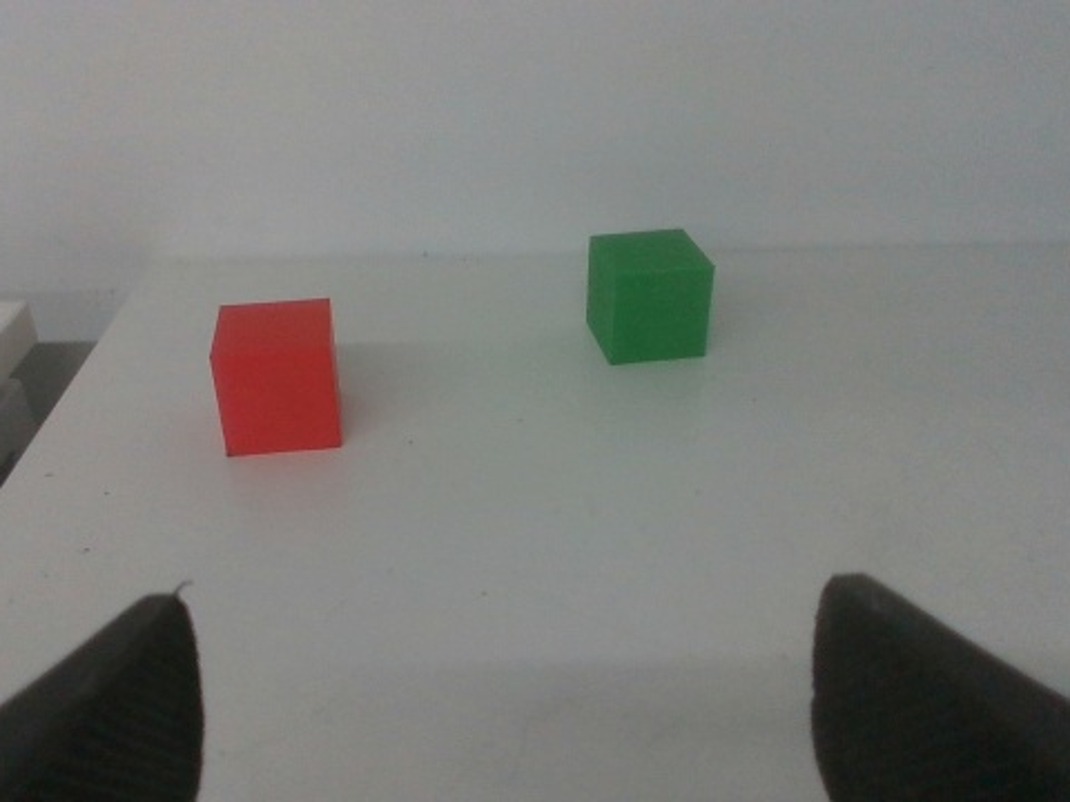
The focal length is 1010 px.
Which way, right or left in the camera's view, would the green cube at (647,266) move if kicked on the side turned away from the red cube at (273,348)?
left
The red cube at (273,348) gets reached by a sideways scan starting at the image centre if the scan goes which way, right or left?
left
